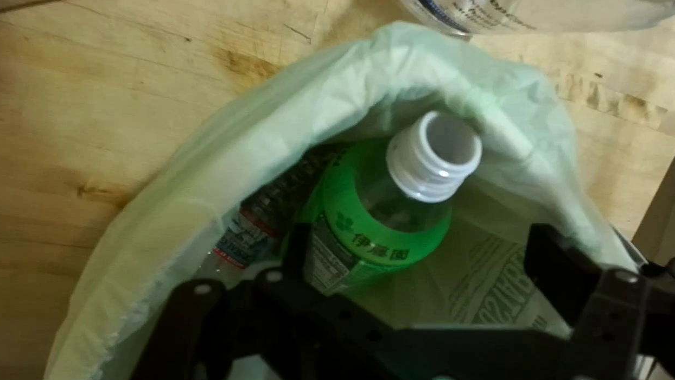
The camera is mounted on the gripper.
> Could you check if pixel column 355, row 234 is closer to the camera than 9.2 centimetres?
No
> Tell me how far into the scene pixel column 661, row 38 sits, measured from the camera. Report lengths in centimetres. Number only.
38.8
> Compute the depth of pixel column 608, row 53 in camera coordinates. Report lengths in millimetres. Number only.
381
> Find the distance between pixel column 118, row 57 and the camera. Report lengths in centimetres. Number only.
29.1
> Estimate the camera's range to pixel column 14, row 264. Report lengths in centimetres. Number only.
32.1
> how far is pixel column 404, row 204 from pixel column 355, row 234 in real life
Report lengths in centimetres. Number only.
2.6
